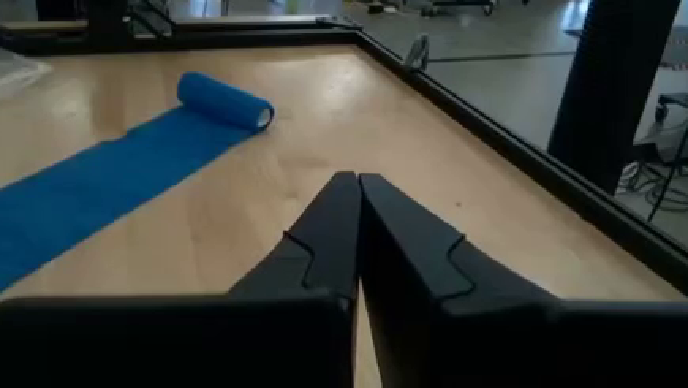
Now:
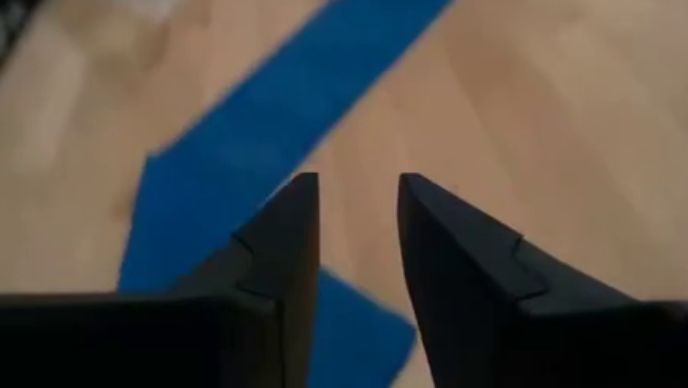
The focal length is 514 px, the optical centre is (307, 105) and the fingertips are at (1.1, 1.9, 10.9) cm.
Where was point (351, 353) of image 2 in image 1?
out of view
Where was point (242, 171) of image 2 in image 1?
out of view
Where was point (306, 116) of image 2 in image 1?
[37, 239]
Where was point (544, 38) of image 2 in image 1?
[266, 205]
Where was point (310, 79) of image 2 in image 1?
[57, 206]
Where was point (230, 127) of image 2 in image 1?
out of view
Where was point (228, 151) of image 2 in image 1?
out of view
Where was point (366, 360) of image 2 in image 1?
out of view
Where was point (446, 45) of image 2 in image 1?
[189, 197]
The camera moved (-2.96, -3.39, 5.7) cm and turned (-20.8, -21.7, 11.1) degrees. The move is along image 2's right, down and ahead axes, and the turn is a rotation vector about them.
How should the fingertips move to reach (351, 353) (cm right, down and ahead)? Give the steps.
Match in image 1: out of view, so can't triangulate
Estimated depth ~ 21.8 cm
Right of the camera = (x - centre x) * depth / focal length = (351 - 307) * 21.8 / 514 = 1.9 cm
Down from the camera = (y - centre y) * depth / focal length = (353 - 105) * 21.8 / 514 = 10.5 cm
From the fingertips = (right, down, depth) - fingertips = (1.9, 10.5, 21.8) - (1.1, 1.9, 10.9) = (0.8, 8.6, 10.9) cm
Would closing now pinch that exact spot? no
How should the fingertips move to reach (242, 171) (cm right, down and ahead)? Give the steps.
Match in image 1: out of view, so can't triangulate
Estimated depth ~ 31.9 cm
Right of the camera = (x - centre x) * depth / focal length = (242 - 307) * 31.9 / 514 = -4.0 cm
Down from the camera = (y - centre y) * depth / focal length = (171 - 105) * 31.9 / 514 = 4.1 cm
From the fingertips = (right, down, depth) - fingertips = (-4.0, 4.1, 31.9) - (1.1, 1.9, 10.9) = (-5.1, 2.2, 21.0) cm
Would closing now pinch that exact spot? no
